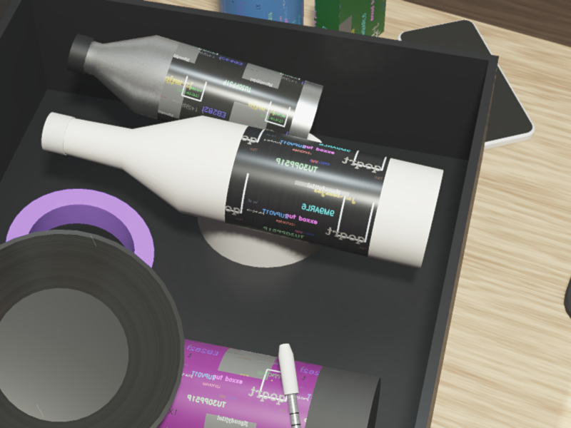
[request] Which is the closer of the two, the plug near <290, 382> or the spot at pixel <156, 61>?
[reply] plug near <290, 382>
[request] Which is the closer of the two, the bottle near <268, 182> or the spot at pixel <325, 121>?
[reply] bottle near <268, 182>
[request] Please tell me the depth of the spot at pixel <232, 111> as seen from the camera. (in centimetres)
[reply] 103.8
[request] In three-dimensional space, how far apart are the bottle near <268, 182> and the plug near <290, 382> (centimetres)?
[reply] 16.5
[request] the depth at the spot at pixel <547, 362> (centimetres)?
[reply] 101.9
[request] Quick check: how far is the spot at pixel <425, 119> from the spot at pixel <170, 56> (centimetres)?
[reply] 22.8
